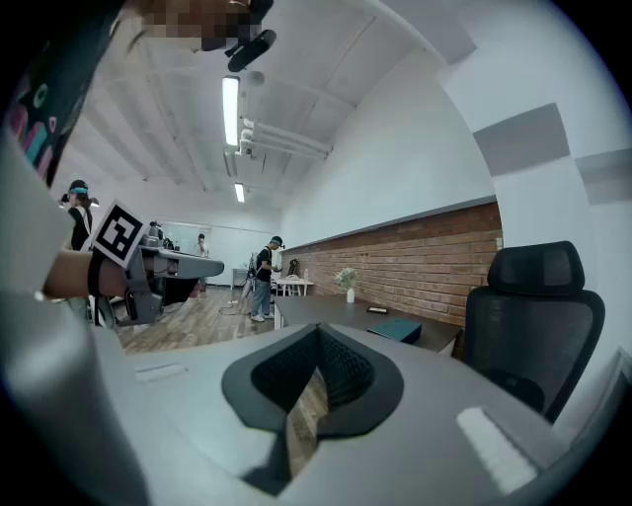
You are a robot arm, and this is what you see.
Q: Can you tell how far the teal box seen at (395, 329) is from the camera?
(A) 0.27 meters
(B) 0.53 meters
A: (B) 0.53 meters
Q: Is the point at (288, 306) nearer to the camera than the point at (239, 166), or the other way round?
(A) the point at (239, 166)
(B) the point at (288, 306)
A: (B) the point at (288, 306)
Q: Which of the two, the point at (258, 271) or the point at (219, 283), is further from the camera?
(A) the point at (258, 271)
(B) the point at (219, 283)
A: (B) the point at (219, 283)
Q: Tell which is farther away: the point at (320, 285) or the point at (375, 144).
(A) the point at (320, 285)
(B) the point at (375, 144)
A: (A) the point at (320, 285)
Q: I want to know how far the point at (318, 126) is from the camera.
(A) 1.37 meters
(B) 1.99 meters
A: (B) 1.99 meters
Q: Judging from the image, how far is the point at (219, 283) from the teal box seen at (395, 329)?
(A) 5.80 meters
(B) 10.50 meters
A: (A) 5.80 meters
